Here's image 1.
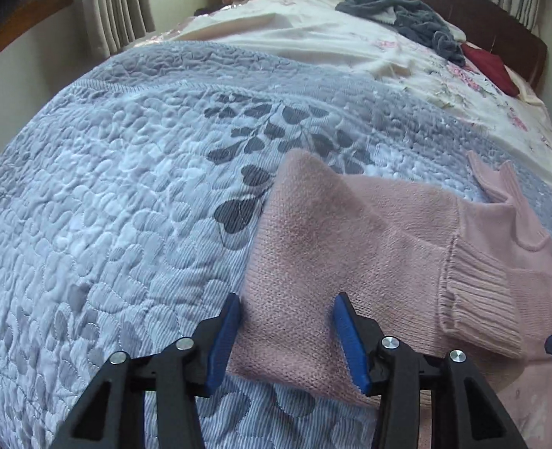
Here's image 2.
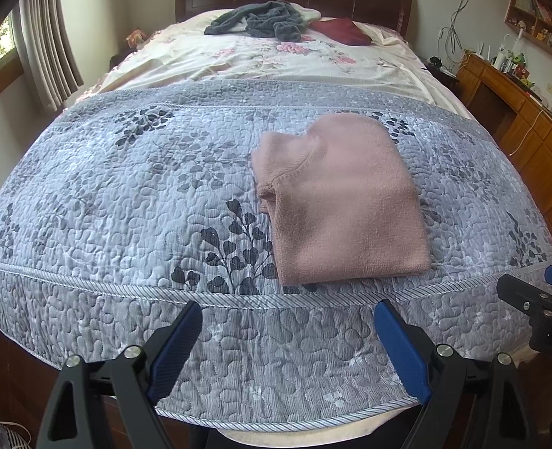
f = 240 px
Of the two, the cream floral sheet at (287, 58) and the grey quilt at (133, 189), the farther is the cream floral sheet.
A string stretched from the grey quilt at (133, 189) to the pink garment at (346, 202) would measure 0.348 metres.
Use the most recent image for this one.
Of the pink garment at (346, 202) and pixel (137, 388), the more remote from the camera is the pink garment at (346, 202).
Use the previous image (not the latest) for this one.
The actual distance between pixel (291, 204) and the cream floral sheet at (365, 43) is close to 0.586 metres.
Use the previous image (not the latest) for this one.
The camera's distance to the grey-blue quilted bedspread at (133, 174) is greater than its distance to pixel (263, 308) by 0.070 metres.
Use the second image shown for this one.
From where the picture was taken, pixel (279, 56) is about 0.813 metres away.
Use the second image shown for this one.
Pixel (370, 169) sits 0.307 metres from the camera.
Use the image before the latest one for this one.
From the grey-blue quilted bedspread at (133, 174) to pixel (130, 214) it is 0.045 metres.
